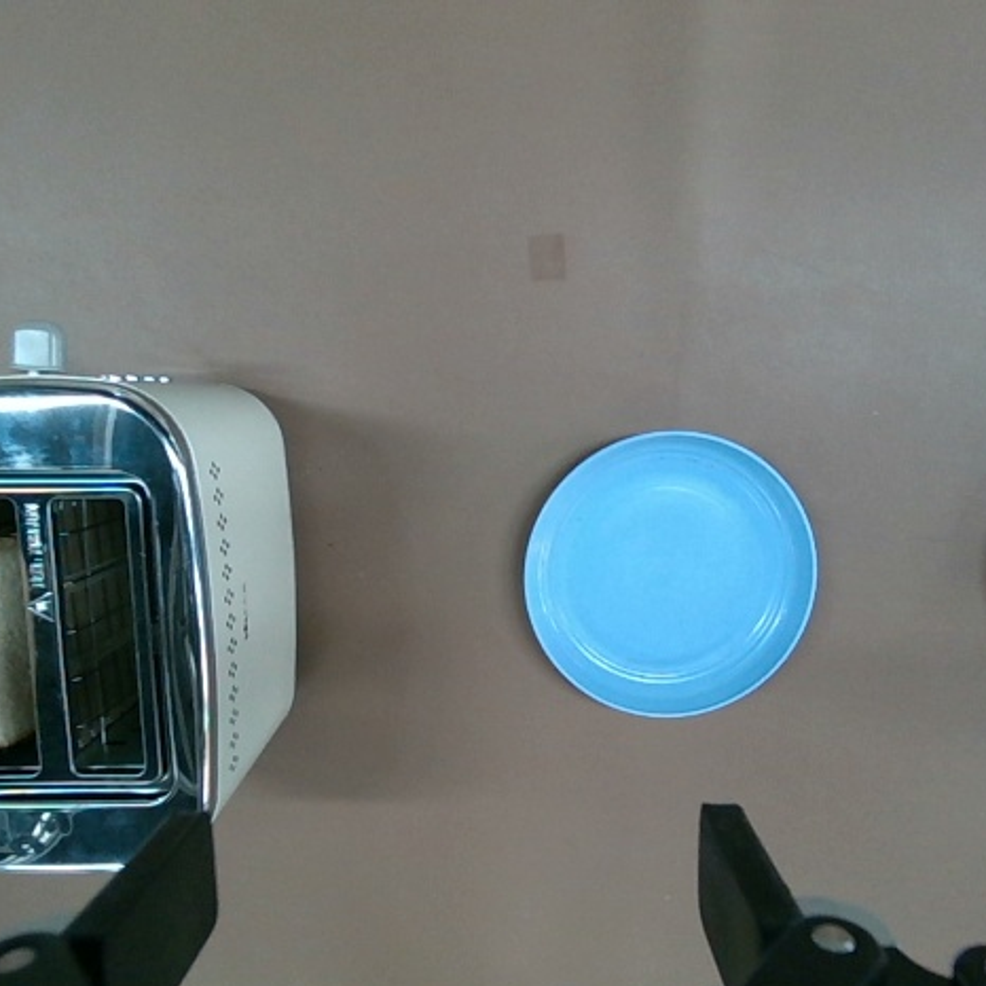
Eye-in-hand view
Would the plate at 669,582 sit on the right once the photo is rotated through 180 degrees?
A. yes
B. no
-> B.
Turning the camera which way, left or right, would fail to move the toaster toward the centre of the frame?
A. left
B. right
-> B.
